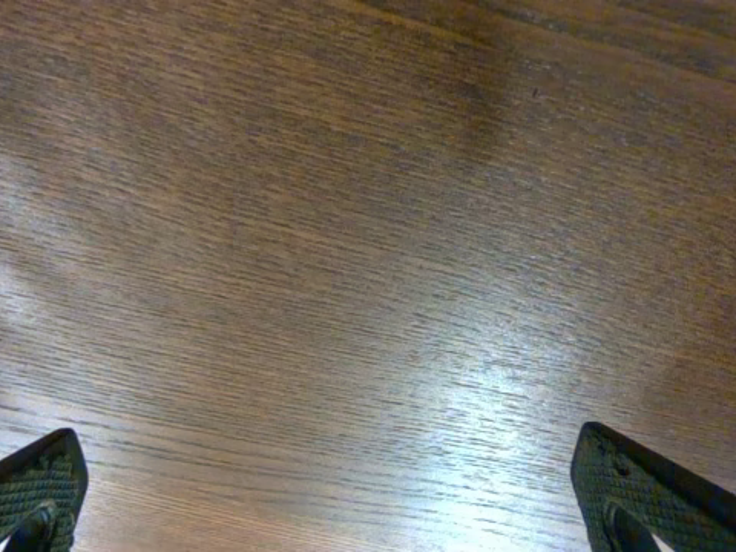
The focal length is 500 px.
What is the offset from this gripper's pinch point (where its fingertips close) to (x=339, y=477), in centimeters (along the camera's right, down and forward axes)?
(-0.2, 3.8, 8.2)

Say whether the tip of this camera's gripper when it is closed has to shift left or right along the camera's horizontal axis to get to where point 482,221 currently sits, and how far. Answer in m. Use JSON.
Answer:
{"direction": "right", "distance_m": 0.036}

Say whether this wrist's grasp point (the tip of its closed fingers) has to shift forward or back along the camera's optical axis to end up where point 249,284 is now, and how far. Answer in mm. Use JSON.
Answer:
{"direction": "forward", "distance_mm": 41}

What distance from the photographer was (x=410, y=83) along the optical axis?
109 millimetres

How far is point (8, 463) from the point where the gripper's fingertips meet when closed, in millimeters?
53

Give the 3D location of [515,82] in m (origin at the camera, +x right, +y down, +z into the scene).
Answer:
(0.032, -0.042, 0.109)

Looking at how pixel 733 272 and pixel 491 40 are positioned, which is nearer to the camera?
pixel 491 40

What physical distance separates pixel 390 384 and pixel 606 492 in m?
0.074

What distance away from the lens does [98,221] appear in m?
0.127

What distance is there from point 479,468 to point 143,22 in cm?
16.3

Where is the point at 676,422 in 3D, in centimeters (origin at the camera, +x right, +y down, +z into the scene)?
(9.5, 4.5, 15.9)

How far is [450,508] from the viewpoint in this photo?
18.4 centimetres

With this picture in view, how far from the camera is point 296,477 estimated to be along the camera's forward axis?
177mm

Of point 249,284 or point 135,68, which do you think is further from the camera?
point 249,284

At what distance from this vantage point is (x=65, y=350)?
0.150 meters

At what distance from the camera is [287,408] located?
0.525 feet

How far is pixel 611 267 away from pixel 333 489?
120 millimetres

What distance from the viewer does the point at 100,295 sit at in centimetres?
13.9

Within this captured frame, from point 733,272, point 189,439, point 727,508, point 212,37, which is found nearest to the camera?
point 727,508

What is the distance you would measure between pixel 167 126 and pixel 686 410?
16.8cm

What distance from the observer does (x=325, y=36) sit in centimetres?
10.4

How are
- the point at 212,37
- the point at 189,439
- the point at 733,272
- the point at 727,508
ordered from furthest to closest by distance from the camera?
1. the point at 189,439
2. the point at 733,272
3. the point at 212,37
4. the point at 727,508

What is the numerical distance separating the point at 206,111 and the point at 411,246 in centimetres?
6.0

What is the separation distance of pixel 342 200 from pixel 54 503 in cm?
8.6

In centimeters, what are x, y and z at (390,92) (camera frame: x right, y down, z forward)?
(0.5, -4.0, 11.0)

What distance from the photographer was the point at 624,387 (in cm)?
15.2

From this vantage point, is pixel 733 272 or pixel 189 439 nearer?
pixel 733 272
